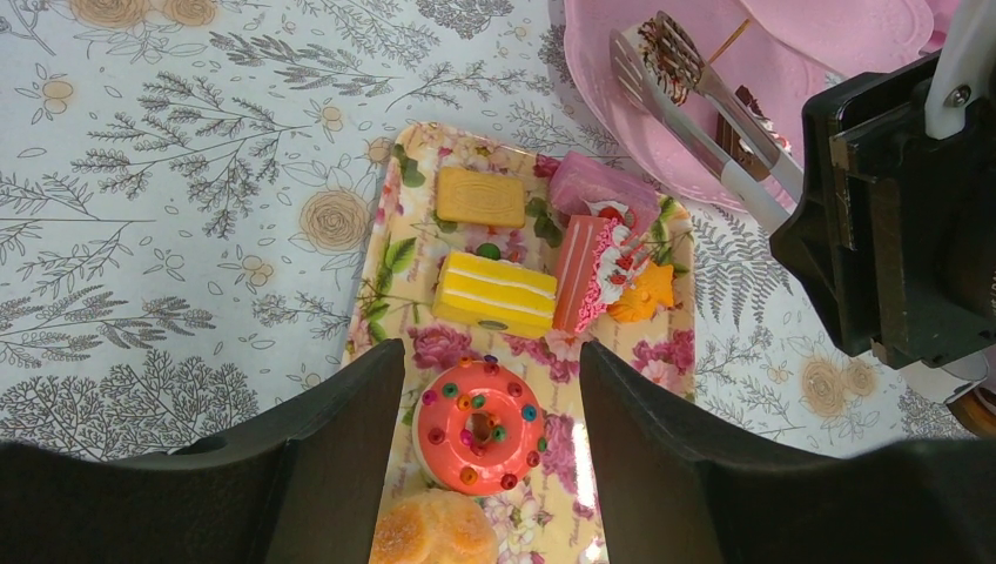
<question>With x counting up from the image's left edge, would assigning the red doughnut's x to the orange fish by mistake give an x that is too large or too small? Answer in JSON.</question>
<answer>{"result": "too small"}</answer>
<question>If a tool sweeps the orange fish leftward in the camera image, does the orange fish get closer to the biscuit? Answer in JSON.</question>
<answer>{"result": "yes"}</answer>
